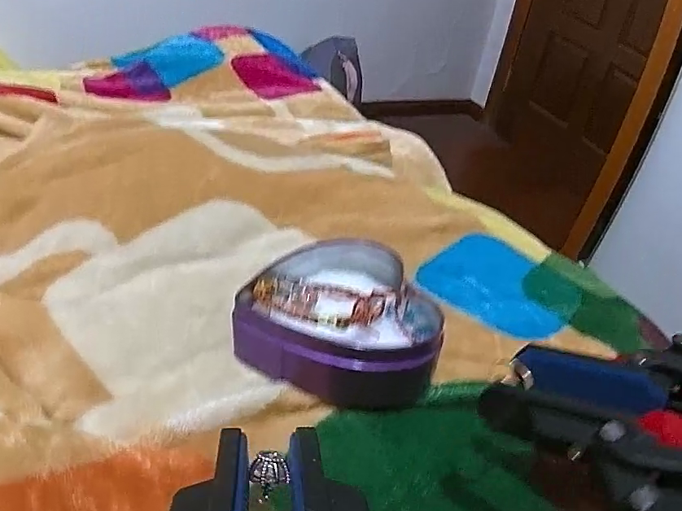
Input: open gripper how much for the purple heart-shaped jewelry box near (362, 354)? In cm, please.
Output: Roughly 10.0 cm.
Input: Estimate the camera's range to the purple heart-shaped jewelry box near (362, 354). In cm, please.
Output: The camera is 21.4 cm from the purple heart-shaped jewelry box near (362, 354).
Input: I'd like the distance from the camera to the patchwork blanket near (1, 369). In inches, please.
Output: 8.7 in or so.
